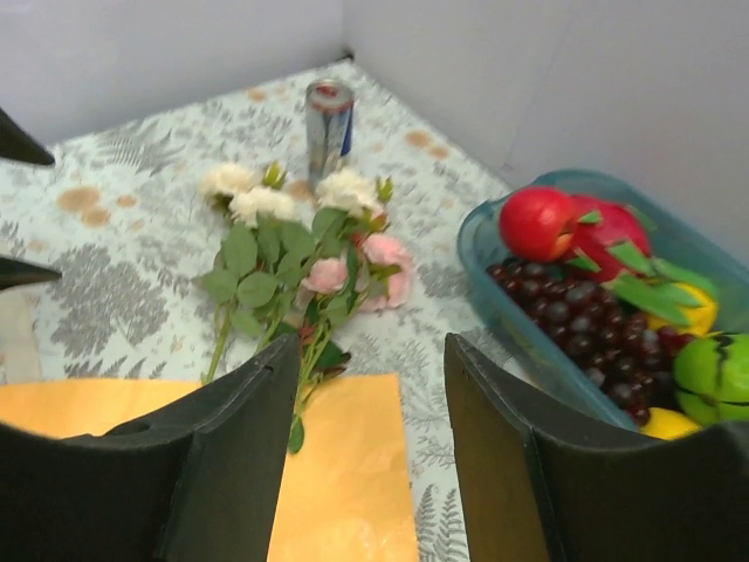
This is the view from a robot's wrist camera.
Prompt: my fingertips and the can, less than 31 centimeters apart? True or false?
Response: false

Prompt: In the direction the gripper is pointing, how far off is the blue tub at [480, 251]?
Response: 25.0 centimeters

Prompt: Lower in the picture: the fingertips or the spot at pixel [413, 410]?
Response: the spot at pixel [413, 410]

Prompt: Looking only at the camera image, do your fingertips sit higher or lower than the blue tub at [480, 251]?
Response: lower

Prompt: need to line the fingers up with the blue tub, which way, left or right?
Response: right

